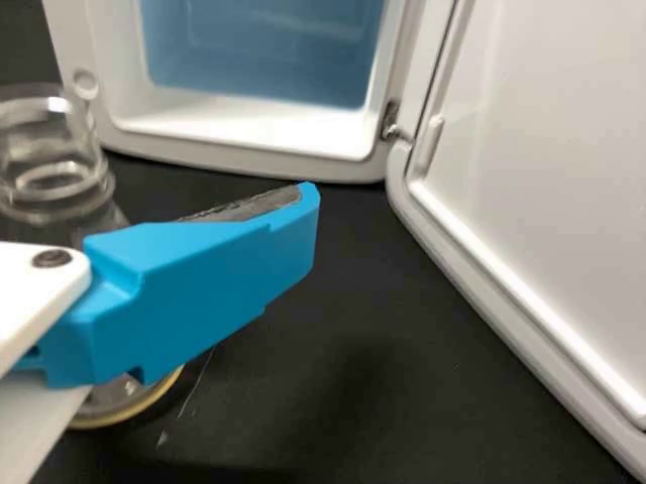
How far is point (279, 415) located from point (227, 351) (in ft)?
0.152

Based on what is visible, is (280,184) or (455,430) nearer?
(455,430)

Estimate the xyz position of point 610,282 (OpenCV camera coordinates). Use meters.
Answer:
(0.132, 0.018, 0.202)

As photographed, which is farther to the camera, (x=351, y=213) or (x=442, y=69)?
(x=351, y=213)

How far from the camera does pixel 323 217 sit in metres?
0.341

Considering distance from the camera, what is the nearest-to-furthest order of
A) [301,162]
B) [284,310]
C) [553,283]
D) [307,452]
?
[307,452] → [553,283] → [284,310] → [301,162]

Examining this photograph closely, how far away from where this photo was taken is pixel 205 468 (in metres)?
0.192

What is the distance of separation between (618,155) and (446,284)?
5.21 inches

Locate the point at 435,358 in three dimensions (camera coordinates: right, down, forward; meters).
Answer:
(0.066, 0.066, 0.250)

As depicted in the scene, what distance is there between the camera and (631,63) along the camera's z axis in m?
0.179

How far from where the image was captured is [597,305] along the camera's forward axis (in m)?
0.209

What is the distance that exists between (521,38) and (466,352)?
0.171 meters

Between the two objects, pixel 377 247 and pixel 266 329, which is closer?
pixel 266 329

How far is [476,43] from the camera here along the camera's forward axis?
25.4 cm

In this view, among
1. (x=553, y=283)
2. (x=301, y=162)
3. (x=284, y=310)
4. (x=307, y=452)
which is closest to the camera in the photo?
(x=307, y=452)

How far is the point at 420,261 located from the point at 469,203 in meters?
0.057

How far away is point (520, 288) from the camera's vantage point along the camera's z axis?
24.7 cm

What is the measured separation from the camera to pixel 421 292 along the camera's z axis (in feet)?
0.946

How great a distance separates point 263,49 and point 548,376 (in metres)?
0.438

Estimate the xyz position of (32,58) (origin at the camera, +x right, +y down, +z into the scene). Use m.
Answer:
(-0.329, -0.212, 0.510)

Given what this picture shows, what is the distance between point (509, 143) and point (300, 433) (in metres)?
0.186

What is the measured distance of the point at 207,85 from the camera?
0.440 m

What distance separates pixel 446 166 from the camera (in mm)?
292
